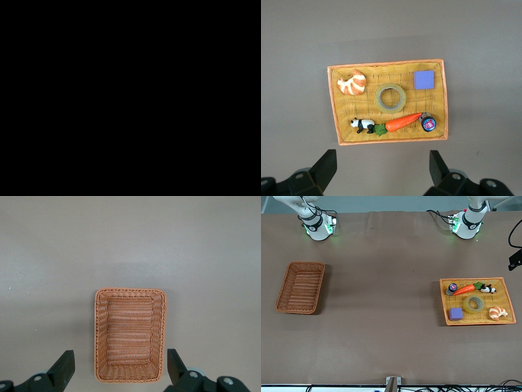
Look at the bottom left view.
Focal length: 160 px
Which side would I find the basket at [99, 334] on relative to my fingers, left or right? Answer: I'd say left.
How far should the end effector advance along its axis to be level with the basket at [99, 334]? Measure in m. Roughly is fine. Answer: 0.38 m.
